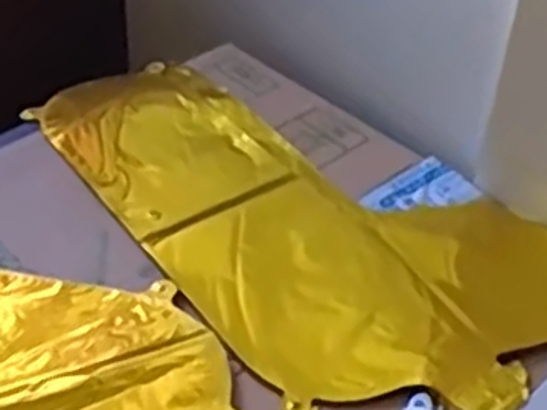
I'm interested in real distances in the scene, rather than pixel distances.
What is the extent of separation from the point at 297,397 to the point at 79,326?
131 millimetres

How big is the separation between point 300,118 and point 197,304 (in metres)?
0.214

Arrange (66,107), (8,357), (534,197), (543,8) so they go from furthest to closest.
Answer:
(66,107), (534,197), (543,8), (8,357)

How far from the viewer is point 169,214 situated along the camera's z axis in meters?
0.636

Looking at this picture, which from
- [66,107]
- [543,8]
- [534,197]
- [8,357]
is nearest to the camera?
[8,357]

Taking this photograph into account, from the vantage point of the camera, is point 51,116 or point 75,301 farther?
point 51,116

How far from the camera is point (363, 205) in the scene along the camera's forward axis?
659 mm

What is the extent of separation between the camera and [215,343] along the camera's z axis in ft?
1.794

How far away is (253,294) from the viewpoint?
585mm

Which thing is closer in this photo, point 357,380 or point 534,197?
point 357,380

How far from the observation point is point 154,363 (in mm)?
533

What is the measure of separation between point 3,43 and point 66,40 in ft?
0.283

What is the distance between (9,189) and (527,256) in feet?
1.193

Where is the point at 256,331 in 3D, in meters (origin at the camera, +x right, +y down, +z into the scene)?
(-0.010, 0.074, 0.563)

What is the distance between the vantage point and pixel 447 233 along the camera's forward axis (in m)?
0.655

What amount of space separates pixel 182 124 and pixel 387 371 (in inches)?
10.61

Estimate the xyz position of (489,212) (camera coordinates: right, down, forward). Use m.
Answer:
(0.150, 0.005, 0.664)

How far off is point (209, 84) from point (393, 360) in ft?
1.009

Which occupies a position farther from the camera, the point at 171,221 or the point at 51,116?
the point at 51,116

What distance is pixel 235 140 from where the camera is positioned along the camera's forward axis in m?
0.700

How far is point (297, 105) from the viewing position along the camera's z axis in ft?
2.434

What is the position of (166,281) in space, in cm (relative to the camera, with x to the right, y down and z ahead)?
(-6.4, 4.6, 57.8)

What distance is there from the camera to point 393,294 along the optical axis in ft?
1.912
